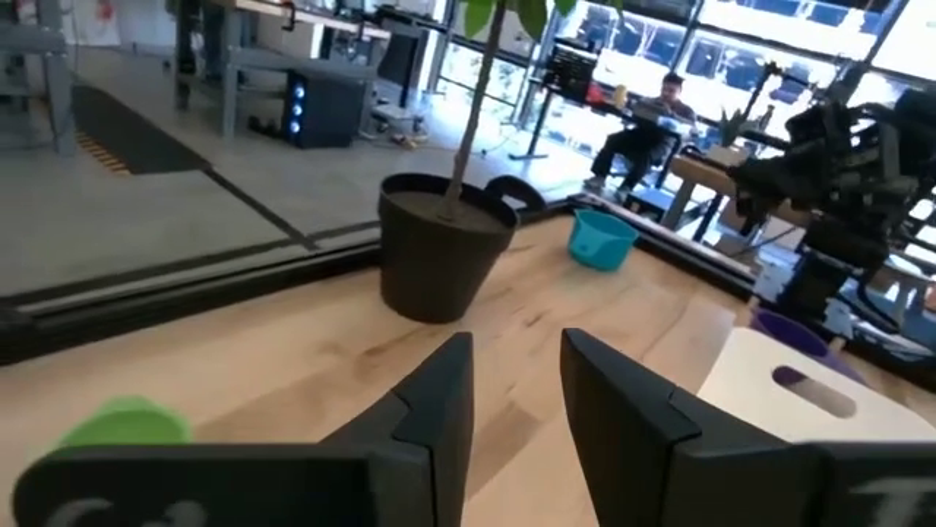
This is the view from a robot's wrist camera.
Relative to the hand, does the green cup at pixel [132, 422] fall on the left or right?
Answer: Left.
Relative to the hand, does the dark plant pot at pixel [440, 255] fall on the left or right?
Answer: Left.
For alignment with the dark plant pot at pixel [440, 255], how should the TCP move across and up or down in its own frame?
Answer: 0.036 m to the left; 0.061 m down.
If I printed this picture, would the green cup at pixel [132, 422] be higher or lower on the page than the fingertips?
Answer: Lower.
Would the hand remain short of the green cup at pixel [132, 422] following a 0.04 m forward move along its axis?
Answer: Yep.
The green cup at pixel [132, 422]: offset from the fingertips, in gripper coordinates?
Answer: 0.184 m to the left; 0.100 m down; 0.100 m forward.
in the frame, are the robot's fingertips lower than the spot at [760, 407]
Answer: Nope.
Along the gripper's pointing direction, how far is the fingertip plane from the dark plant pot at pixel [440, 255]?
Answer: 0.254 m.
